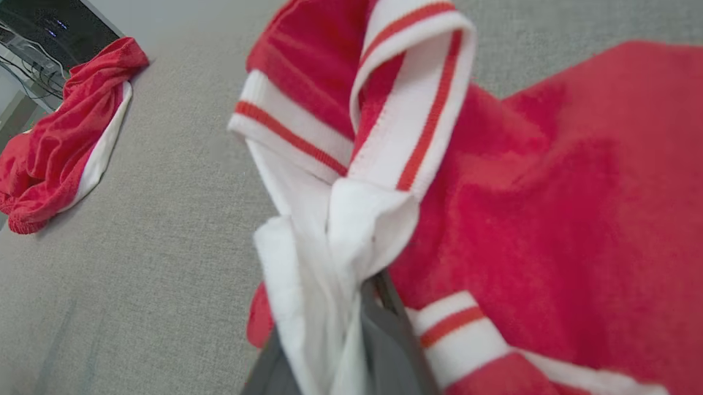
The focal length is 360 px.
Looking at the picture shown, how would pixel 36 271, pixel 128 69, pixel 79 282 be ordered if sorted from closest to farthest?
1. pixel 79 282
2. pixel 36 271
3. pixel 128 69

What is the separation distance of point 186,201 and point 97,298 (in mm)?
96

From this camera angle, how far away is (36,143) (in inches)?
12.94

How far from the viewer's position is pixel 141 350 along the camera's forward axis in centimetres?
19.7

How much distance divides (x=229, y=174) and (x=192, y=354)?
4.32 inches

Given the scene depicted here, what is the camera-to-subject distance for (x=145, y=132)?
1.071 feet

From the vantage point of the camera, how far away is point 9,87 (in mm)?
1823

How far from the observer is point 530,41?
177 mm

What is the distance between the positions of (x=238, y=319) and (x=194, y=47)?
33.6 centimetres

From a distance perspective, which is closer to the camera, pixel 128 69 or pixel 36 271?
pixel 36 271

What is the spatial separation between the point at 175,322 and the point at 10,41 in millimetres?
1721

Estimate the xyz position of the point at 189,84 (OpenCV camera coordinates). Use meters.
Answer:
(-0.151, -0.105, 0.339)

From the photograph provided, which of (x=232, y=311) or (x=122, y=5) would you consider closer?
(x=232, y=311)

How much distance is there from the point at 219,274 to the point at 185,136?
0.14 meters

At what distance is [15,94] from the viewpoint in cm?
184.5

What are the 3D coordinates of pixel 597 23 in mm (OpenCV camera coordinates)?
(108, -77, 166)

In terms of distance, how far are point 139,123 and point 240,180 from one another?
0.627 feet

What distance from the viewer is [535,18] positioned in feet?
0.60

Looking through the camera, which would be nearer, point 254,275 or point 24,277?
point 254,275

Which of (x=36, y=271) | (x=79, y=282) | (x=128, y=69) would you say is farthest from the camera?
(x=128, y=69)

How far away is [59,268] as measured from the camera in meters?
0.28

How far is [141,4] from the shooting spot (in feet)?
2.81

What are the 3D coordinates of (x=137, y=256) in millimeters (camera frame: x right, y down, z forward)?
(-146, 40, 236)
